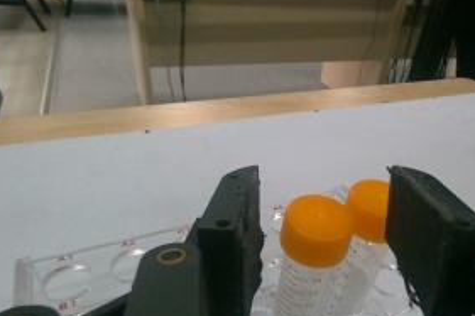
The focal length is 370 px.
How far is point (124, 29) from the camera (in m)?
3.00
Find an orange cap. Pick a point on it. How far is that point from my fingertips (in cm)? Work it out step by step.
Where the fingertips would meet: pixel (318, 214), depth ≈ 11.4 cm
Orange cap: pixel (315, 234), depth ≈ 10.2 cm
Ahead = object depth - fingertip depth = 10.2 - 11.4 = -1.2 cm
Right of the fingertips ≈ -0.2 cm
Down from the fingertips ≈ 0.5 cm
Total distance = sqrt(ahead^2 + right^2 + down^2) = sqrt((-1.2)^2 + (-0.2)^2 + 0.5^2) = 1.3 cm
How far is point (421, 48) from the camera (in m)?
1.48
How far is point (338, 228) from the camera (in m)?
0.10
